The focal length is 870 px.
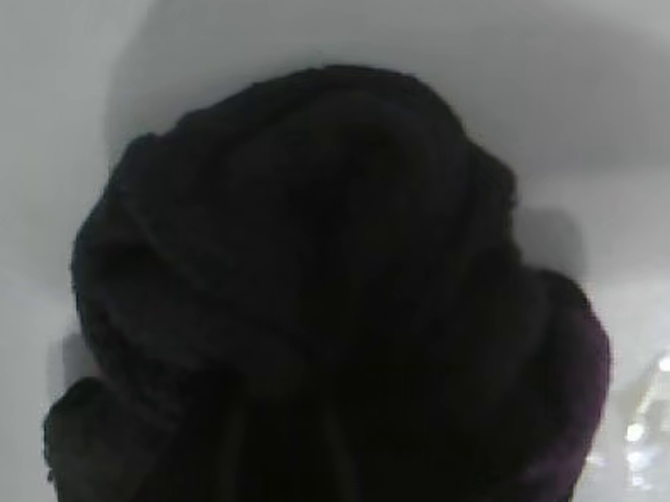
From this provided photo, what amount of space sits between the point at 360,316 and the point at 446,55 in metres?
0.037

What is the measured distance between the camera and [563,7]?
4.45 inches

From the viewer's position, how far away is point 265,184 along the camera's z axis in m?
0.120

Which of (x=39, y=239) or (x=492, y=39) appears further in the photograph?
(x=39, y=239)

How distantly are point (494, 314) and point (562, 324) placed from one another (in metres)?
0.010

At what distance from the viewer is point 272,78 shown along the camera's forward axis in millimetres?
122

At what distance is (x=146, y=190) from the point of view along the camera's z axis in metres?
0.121

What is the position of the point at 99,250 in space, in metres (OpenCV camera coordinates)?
(-0.035, 0.000, 0.126)

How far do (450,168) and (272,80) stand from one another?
0.028 m

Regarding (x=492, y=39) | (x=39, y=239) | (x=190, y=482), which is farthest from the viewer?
(x=39, y=239)

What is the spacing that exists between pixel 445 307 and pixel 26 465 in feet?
0.274

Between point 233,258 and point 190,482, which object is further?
point 233,258

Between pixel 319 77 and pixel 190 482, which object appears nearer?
pixel 190 482

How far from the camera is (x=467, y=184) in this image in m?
0.123

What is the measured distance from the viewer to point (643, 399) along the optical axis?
0.431ft

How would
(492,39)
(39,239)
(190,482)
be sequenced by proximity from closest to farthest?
1. (190,482)
2. (492,39)
3. (39,239)

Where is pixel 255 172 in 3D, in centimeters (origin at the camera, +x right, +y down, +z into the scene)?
(-1.1, -1.1, 12.1)

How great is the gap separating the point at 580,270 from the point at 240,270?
0.048m

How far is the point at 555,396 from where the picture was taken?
4.85 inches

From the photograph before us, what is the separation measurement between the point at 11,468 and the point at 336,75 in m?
0.093

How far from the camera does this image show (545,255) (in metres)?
0.125

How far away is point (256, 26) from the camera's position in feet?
0.392

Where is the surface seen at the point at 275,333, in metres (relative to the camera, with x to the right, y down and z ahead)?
(-0.008, 0.011, 0.114)
